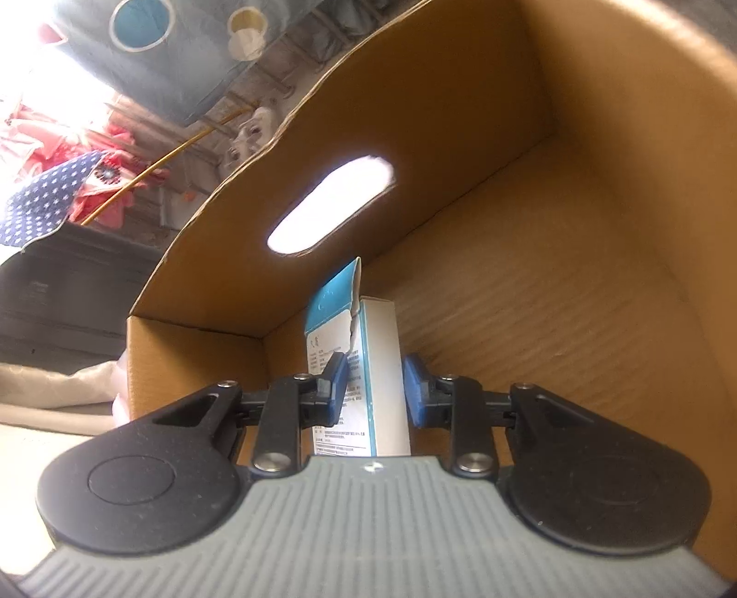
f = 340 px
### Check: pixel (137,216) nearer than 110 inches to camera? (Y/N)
Y

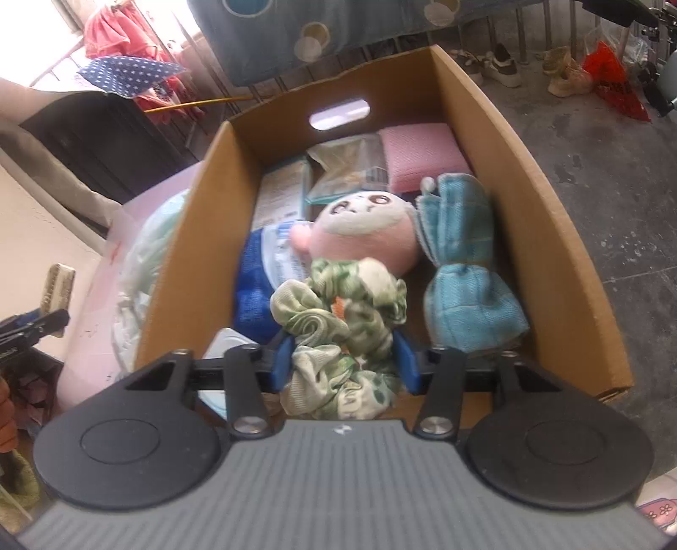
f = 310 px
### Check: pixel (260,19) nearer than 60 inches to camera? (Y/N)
Y

